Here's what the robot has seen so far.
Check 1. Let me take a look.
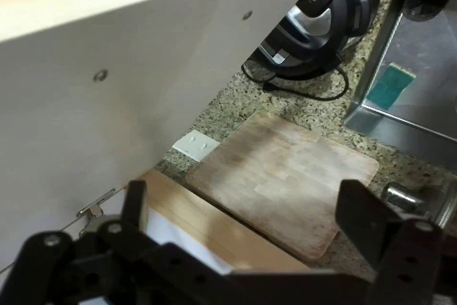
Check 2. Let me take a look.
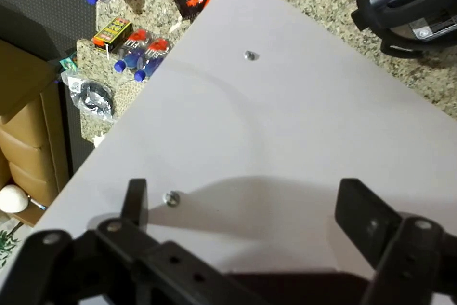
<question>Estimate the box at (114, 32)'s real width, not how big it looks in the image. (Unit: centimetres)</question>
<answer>Approximately 6.7 centimeters</answer>
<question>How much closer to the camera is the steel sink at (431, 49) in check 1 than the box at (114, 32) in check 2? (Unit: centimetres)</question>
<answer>17.5 centimeters</answer>
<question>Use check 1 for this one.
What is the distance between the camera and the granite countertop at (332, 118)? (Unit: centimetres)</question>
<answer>Approximately 97.8 centimeters</answer>
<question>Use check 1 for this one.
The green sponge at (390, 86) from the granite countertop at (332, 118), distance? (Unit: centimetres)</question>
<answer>Approximately 18.1 centimeters</answer>
